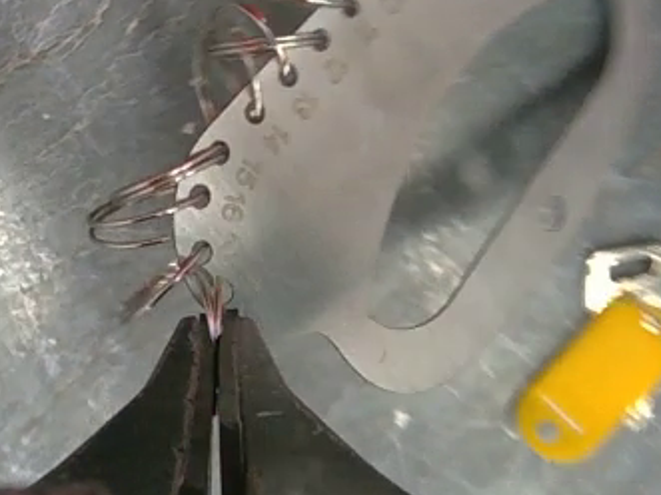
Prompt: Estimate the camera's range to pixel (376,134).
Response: 20.8 centimetres from the camera.

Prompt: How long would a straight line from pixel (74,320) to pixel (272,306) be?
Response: Close to 5.0 centimetres.

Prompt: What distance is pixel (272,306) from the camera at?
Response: Around 20.9 centimetres.

